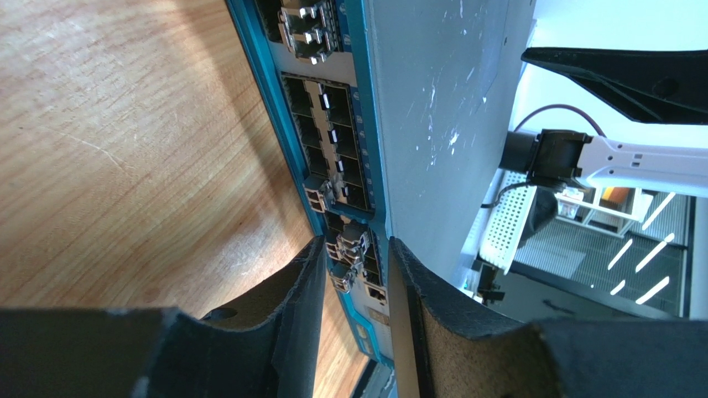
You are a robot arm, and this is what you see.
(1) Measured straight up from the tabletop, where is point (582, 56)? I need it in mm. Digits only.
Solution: 89
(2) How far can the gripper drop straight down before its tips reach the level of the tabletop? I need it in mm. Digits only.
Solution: 33
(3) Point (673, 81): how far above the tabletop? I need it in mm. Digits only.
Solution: 126
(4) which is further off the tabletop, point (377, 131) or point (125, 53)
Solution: point (377, 131)
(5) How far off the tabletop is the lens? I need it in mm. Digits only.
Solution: 91
